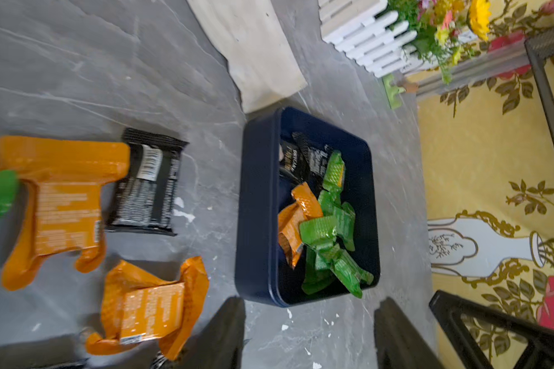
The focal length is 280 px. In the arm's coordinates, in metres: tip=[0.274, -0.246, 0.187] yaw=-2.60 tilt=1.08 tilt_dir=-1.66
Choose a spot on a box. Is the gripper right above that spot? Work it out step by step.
Box: at (249, 215)
Spot straight below the gripper: (132, 282)
Offset right in the image ≈ 0.091 m
Offset up in the image ≈ 0.053 m
Image right, in the arm's axes = (cos(yaw), sin(yaw)) = (cos(-2.60), sin(-2.60)) = (-0.857, -0.516)
Image up, in the arm's axes = (-sin(yaw), cos(yaw)) = (0.516, -0.857)
Move = offset right * image right + offset up * image up = 0.091 * (-0.857, -0.516) + 0.053 * (0.516, -0.857) = (-0.051, -0.092) m
New position = tip + move = (0.274, -0.246) + (-0.051, -0.092) = (0.223, -0.338) m
Distance to move = sqrt((-0.051)^2 + (-0.092)^2) = 0.105 m
Lined up (within 0.02 m)? 0.105 >= 0.02, so no
